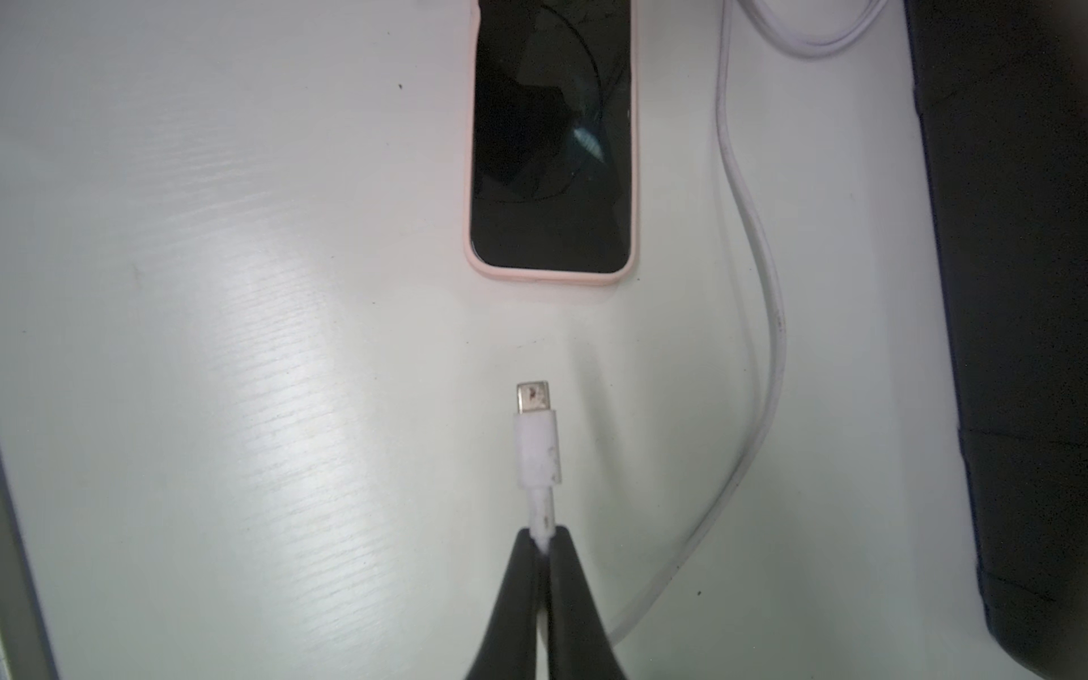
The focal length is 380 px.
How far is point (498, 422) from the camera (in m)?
0.167
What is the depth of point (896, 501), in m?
0.206
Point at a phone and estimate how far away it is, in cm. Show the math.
Position in the image: (553, 187)
Opposite edges: (472, 140), (636, 142)
Apparent span = √((636 - 472)² + (142 - 140)²) = 164 px
Actual span ≈ 8.0 cm
Depth = focal length · actual span / apparent span = 380 · 8.0 / 164 = 18.5 cm
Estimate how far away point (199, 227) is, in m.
0.150
